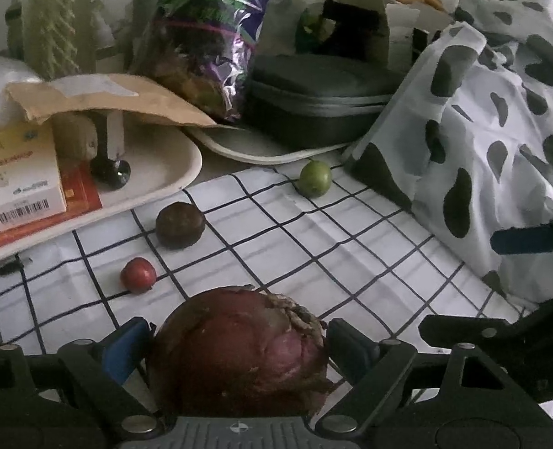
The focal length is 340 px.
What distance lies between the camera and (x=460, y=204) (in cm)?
28.6

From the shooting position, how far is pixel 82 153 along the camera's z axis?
256 millimetres

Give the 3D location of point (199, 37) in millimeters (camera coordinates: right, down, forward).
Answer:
(-68, -178, 282)

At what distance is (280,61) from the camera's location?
34.2cm

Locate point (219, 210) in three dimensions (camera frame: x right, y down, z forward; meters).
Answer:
(-0.044, -0.011, 0.262)

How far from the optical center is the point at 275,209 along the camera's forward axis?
277 millimetres

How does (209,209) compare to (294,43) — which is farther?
(294,43)

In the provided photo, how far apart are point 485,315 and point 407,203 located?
5.15 inches

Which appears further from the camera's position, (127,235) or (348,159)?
(348,159)

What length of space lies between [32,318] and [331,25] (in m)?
0.51

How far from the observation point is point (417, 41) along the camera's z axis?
0.42 m

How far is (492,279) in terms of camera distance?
0.27 metres

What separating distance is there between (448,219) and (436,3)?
57.0 cm

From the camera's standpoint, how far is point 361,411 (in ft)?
0.21

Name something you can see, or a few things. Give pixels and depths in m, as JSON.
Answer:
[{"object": "green fruit", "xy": [316, 178], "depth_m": 0.291}, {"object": "pomegranate", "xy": [241, 352], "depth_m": 0.109}, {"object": "small red fruit", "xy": [138, 275], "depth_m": 0.188}, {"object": "dark brown round fruit", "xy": [181, 225], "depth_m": 0.220}]

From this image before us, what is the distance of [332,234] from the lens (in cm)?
26.9

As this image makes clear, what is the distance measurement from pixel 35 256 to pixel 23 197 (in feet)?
0.14

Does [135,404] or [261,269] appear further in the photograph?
[261,269]
